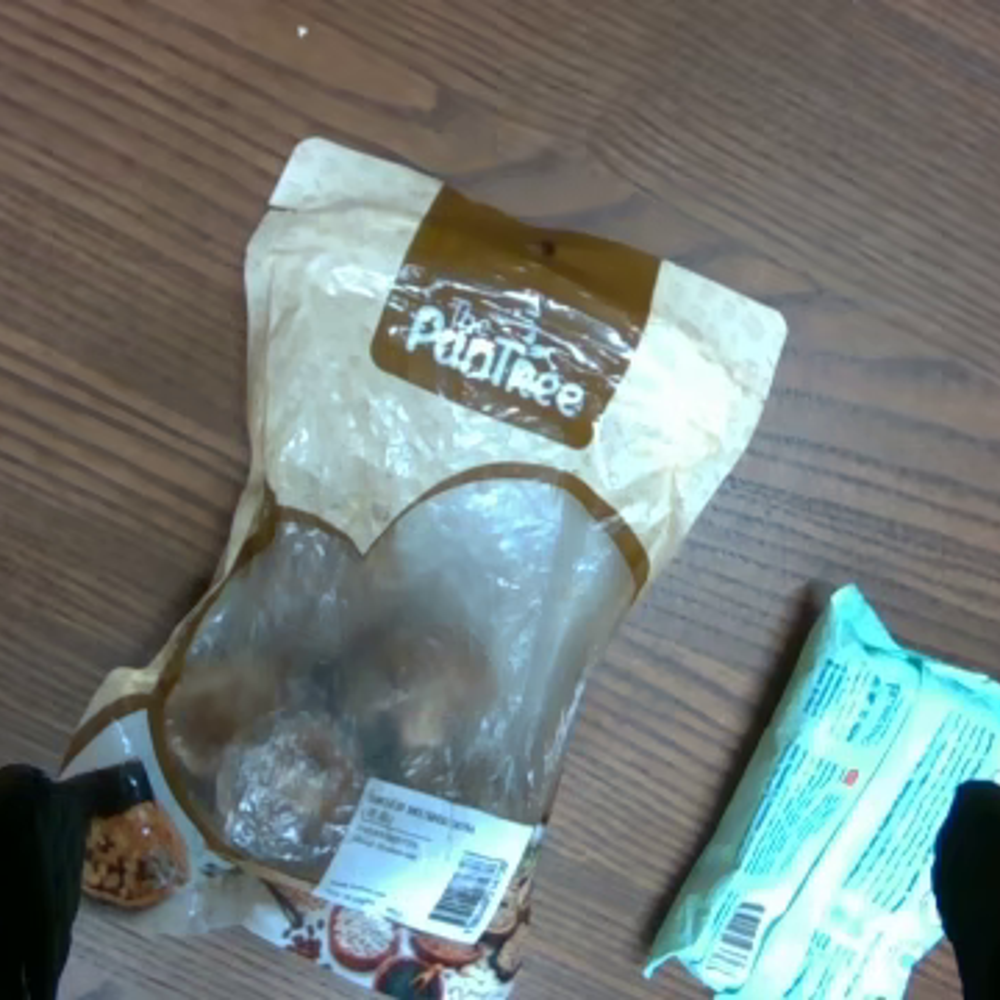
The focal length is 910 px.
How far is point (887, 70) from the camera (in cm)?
28.1
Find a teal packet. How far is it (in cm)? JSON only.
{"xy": [804, 920], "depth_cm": 26.3}
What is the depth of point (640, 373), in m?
0.259
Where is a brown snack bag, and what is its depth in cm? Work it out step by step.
Location: (512, 376)
Edge pixels: (283, 946), (540, 233)
Apparent size = sqrt((540 - 283)^2 + (946 - 233)^2) = 758 px
Real size: about 20.8 cm
Distance from the camera = focal length * real size / apparent size = 910 * 20.8 / 758 = 25.0 cm
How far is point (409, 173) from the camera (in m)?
0.266
